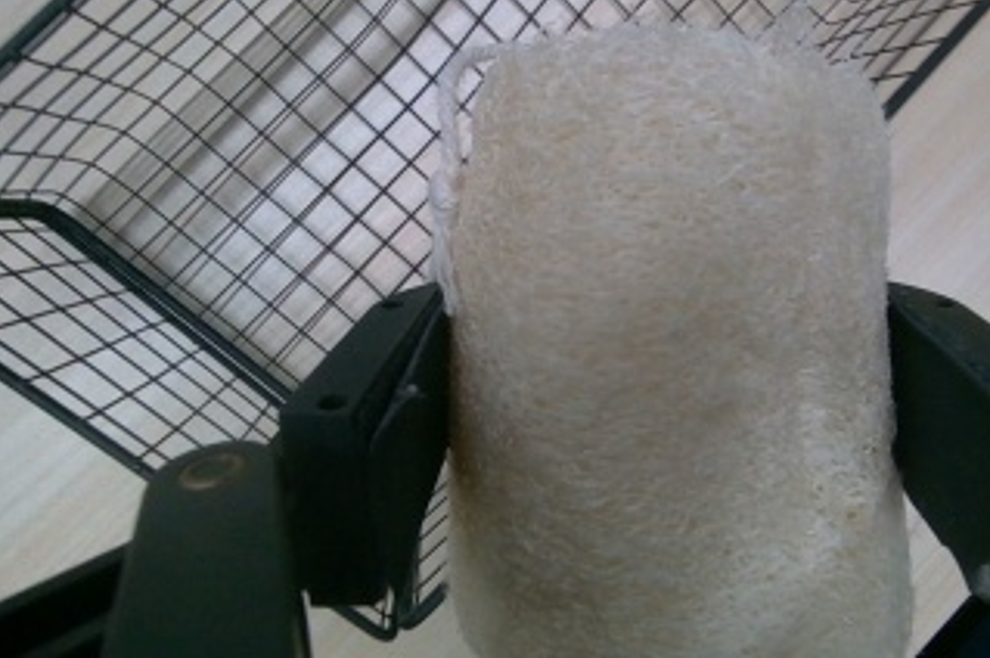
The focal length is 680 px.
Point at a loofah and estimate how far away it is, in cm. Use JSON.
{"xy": [668, 364], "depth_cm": 7.6}
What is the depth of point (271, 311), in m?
0.217
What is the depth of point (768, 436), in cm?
7.8
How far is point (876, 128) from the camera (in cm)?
8.4
